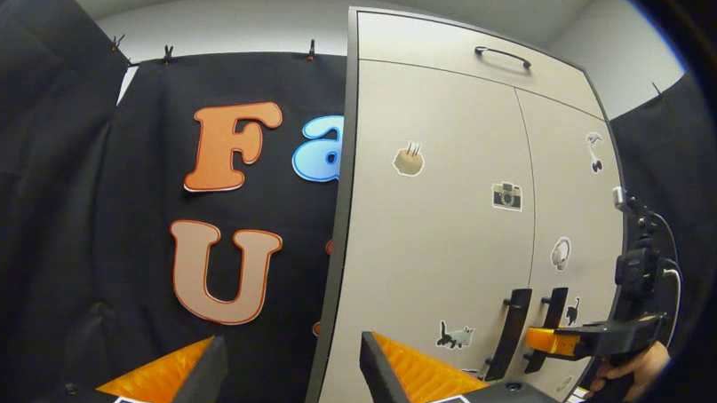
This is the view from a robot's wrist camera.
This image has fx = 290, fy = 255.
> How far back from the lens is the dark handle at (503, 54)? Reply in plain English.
It's roughly 16.0 inches from the lens.
